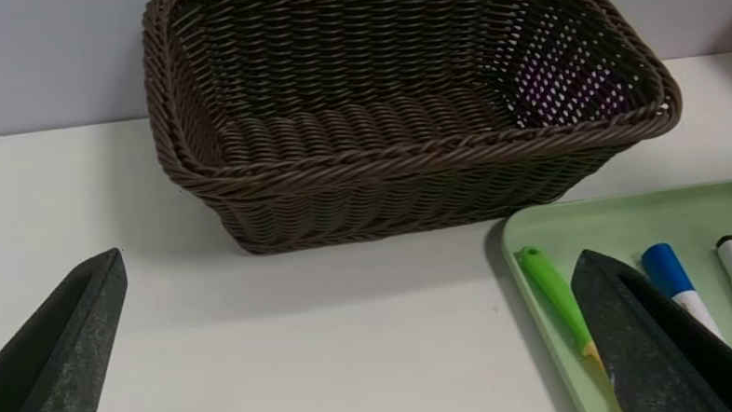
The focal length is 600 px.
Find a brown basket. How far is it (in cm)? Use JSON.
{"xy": [389, 98], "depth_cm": 48.1}
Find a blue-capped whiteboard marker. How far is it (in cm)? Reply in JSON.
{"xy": [662, 266], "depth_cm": 36.7}
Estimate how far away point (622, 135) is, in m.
0.32
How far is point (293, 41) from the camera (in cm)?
44.1
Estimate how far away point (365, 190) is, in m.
0.34
